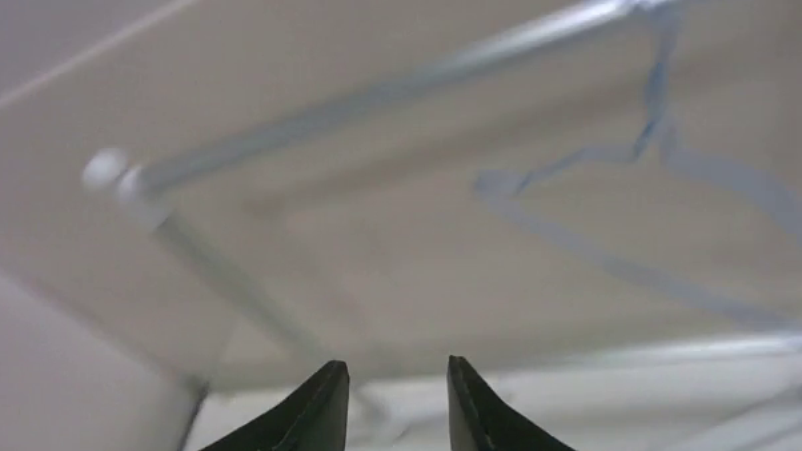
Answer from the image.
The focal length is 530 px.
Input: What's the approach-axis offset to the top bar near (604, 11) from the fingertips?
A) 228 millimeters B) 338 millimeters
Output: A
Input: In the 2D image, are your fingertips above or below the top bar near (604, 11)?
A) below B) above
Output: A
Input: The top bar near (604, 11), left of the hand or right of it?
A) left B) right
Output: B
